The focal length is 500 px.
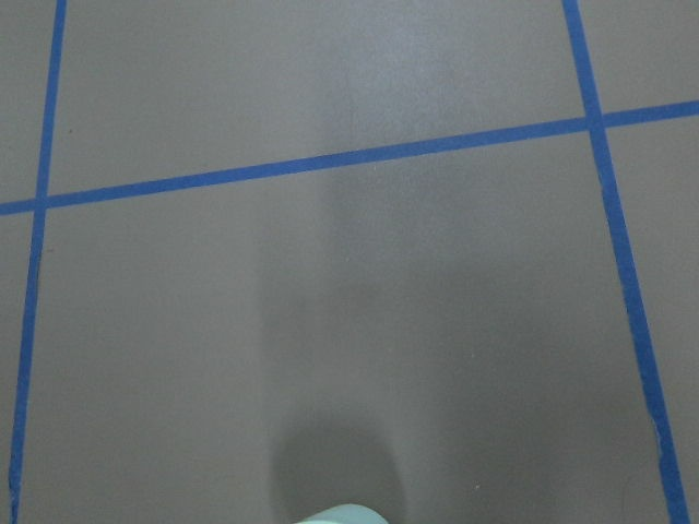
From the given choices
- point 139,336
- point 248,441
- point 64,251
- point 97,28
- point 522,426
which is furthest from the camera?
point 97,28

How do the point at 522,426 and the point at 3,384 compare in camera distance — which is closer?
the point at 522,426

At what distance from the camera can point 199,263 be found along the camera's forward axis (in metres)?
0.352

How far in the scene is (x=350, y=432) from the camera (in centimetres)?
30.9

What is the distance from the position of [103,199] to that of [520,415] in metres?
0.326

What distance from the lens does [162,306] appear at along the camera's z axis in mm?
349

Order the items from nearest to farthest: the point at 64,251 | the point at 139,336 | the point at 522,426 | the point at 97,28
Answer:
the point at 522,426
the point at 139,336
the point at 64,251
the point at 97,28

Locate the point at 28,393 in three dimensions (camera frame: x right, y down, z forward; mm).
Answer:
(-223, 93, 350)

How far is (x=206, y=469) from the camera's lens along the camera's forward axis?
1.042ft

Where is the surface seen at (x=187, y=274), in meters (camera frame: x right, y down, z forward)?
(-0.113, 0.010, 0.352)

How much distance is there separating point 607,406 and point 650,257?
0.094m

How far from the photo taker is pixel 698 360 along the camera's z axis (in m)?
0.287

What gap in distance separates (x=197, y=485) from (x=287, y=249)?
0.527 feet

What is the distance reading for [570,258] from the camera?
312 millimetres

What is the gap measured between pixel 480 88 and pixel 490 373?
192mm

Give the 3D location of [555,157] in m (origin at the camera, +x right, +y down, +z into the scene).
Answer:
(0.134, -0.067, 0.328)

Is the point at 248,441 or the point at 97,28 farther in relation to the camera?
the point at 97,28

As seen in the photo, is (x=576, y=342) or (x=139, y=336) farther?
(x=139, y=336)

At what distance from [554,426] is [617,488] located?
0.045 meters

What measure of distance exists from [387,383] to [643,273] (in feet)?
0.554

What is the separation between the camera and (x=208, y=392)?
329mm

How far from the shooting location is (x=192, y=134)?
0.378 m

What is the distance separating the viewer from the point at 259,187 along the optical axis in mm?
358
